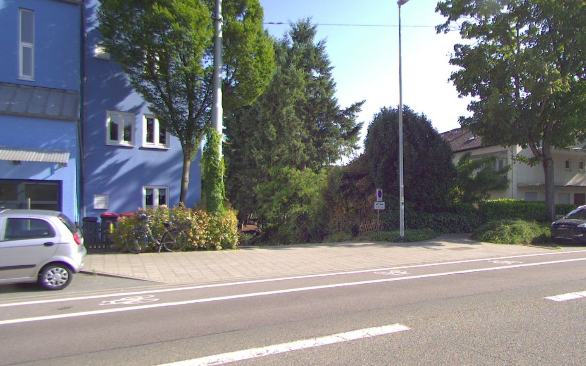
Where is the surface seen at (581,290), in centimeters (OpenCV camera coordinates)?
(473, 169, 614)

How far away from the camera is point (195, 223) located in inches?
528

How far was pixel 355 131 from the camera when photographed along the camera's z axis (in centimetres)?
3484

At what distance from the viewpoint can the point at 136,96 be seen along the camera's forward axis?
1679 centimetres

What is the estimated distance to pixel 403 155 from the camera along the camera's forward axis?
19.3 m

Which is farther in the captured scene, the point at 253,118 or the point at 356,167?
the point at 253,118

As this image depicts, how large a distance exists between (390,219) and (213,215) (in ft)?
30.6

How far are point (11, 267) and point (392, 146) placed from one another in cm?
1579

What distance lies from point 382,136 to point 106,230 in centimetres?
1281

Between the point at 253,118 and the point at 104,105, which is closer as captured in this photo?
the point at 104,105

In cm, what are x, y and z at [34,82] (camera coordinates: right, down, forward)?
(-838, -314, 1451)

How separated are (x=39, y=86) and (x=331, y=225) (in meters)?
15.9

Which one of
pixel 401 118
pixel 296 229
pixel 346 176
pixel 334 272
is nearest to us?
pixel 334 272

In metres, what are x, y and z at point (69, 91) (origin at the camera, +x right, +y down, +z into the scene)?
(-7.49, -2.97, 14.83)

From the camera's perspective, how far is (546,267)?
9.10m

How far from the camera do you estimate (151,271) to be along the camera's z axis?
32.3 ft

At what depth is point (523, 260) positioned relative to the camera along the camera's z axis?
10.5 m

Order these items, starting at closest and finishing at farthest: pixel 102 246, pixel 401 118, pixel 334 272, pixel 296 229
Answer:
pixel 334 272 → pixel 102 246 → pixel 401 118 → pixel 296 229

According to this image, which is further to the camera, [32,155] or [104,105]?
[104,105]

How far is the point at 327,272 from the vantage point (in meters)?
9.41

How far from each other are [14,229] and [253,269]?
5.08 m

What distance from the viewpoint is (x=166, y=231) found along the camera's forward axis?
1301 centimetres

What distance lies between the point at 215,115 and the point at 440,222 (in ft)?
42.9
